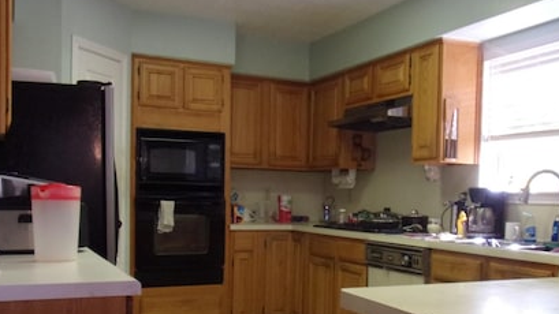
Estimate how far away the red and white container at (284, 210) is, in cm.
531.2
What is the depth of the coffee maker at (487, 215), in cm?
358.0
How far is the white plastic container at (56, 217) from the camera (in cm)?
196.8
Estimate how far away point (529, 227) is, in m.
3.41
